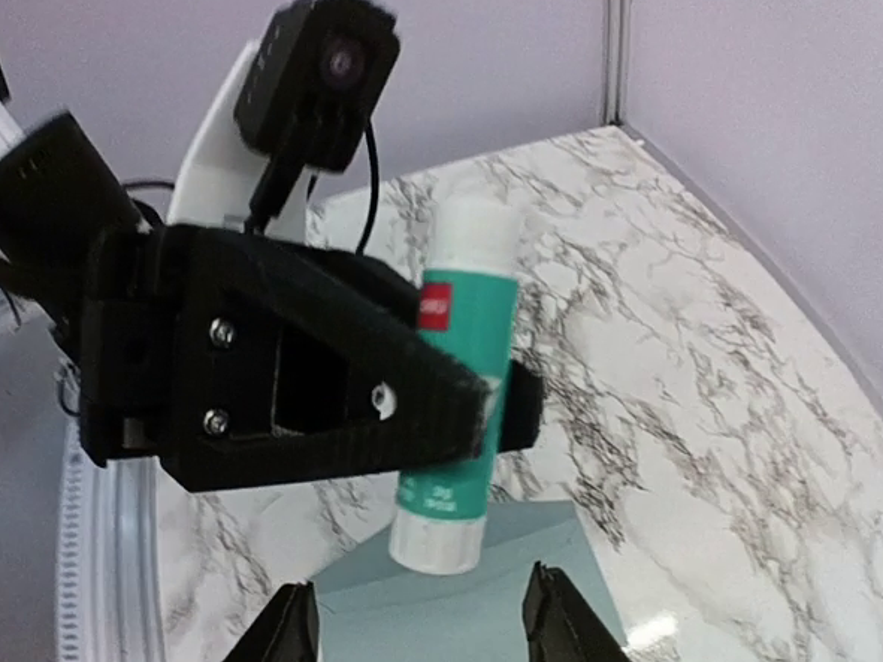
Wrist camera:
If the two objects were actually the same size, which would look smaller in the image, the green glue stick at (469, 284) or the envelope at (407, 638)?
Answer: The envelope.
Assuming identical actual sizes, which would cover more pixels: the green glue stick at (469, 284) or the envelope at (407, 638)?
Answer: The green glue stick.
